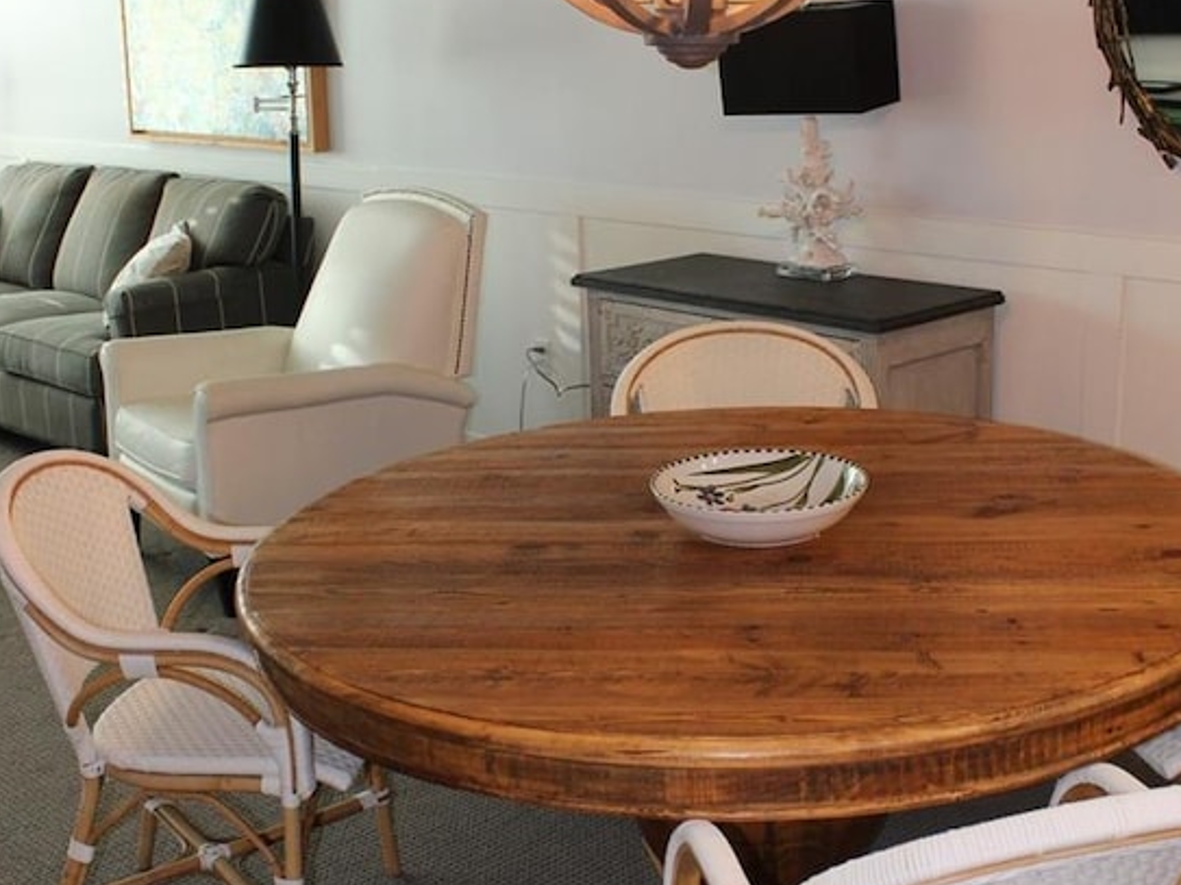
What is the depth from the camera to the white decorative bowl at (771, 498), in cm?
227.3
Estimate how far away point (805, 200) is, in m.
4.129
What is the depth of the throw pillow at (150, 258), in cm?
549.6
